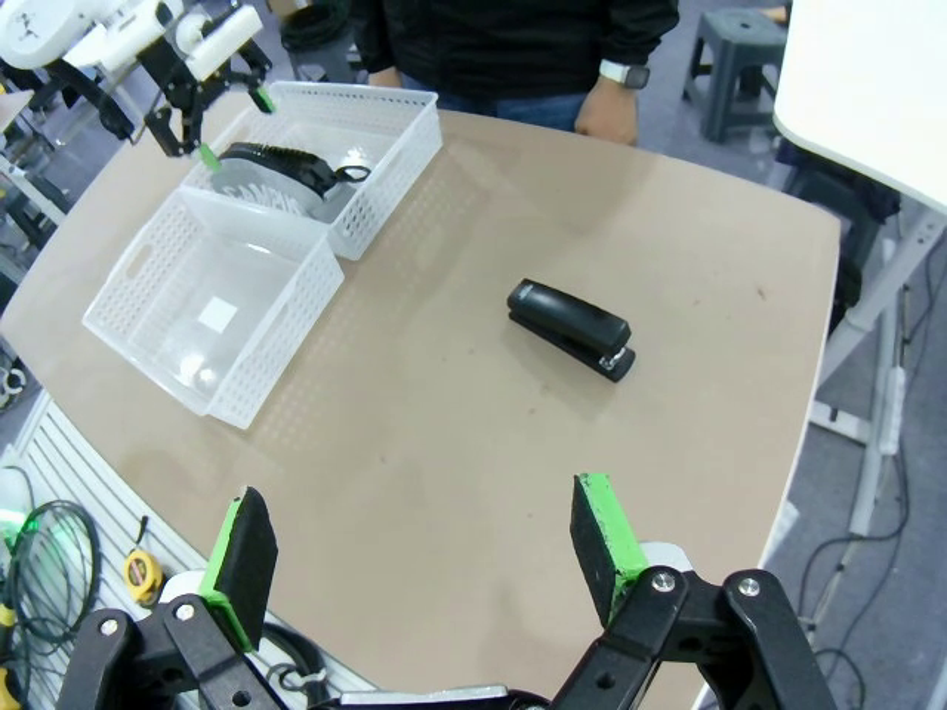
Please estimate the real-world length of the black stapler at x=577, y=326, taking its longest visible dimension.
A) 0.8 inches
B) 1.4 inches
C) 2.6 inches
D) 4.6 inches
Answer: D
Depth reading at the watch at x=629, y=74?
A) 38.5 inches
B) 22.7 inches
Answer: B
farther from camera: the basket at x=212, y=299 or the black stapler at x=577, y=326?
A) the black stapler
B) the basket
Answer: B
